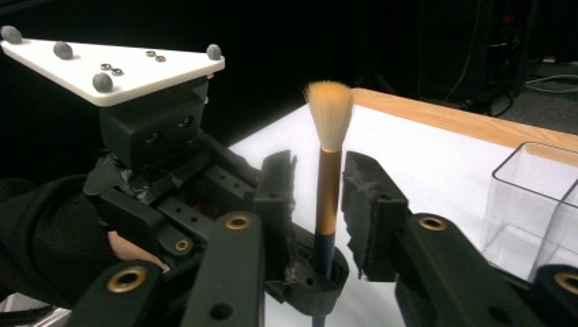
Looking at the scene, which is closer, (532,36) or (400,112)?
(400,112)

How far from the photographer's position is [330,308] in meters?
0.129

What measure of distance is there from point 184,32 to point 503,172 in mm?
1059

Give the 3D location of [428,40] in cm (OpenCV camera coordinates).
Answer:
(69.0, -60.5, 144.7)

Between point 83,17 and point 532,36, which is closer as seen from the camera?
point 83,17

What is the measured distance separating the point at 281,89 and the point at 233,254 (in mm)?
1371

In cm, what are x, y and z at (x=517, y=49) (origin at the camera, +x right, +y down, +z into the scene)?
(111.5, -55.3, 143.1)

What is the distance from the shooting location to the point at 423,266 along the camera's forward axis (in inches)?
2.39

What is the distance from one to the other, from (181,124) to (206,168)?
2.8 cm

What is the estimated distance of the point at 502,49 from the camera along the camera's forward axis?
4.738ft

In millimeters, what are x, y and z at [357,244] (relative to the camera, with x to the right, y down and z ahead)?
(20, 24, 87)

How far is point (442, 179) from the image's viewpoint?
0.379m

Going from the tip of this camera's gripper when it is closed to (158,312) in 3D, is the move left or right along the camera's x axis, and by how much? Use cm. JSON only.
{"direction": "left", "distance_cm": 3.4}

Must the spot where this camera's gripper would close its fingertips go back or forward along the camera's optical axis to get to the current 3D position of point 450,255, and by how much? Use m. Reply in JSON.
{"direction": "back", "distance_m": 0.053}

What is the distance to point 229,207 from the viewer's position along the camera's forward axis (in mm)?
174

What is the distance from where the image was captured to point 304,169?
0.465 m

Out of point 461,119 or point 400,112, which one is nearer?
point 461,119

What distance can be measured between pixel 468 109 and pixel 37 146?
5.810ft

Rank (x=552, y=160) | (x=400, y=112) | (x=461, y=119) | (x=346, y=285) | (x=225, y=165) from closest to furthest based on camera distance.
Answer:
1. (x=225, y=165)
2. (x=552, y=160)
3. (x=346, y=285)
4. (x=461, y=119)
5. (x=400, y=112)

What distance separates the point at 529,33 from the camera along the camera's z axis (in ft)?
4.001

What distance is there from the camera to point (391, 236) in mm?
77

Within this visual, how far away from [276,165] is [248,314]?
0.166 feet

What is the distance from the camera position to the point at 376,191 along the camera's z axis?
0.079 meters

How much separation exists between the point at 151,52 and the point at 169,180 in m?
0.069

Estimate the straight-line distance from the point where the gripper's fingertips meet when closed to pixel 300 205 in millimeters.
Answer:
295

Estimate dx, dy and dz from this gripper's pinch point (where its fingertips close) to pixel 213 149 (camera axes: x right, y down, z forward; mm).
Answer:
(-55, -15, 69)

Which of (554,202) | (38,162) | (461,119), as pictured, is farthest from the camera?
(38,162)
